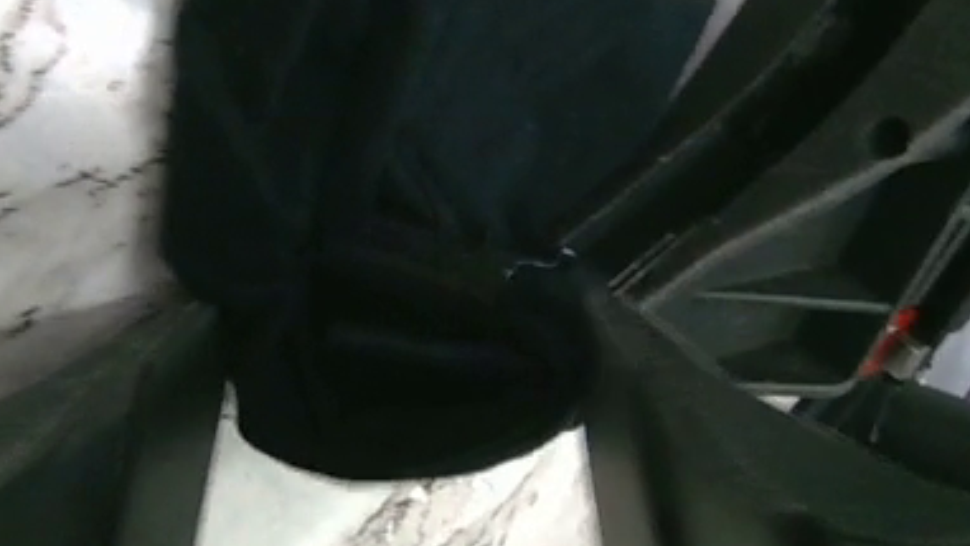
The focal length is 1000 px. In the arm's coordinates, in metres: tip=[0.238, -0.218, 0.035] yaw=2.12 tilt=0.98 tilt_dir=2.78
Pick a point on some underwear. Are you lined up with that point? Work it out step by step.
Underwear: at (382, 153)
Going straight down, the gripper lands at: (394, 316)
Error right in the image ≈ 0.007 m
Error up in the image ≈ 0.021 m
Image right, in the arm's axes = (cos(yaw), sin(yaw)) = (cos(2.12), sin(2.12)) = (-0.522, 0.853)
Image up, in the arm's axes = (-sin(yaw), cos(yaw)) = (-0.853, -0.522)
Move = error right * image right + error up * image up = 0.007 * (-0.522, 0.853) + 0.021 * (-0.853, -0.522) = (-0.022, -0.005) m
New position = tip + move = (0.238, -0.218) + (-0.022, -0.005) = (0.216, -0.223) m
Length of the move = sqrt((-0.022)^2 + (-0.005)^2) = 0.023 m
Lined up (within 0.02 m)? 0.023 >= 0.02, so no
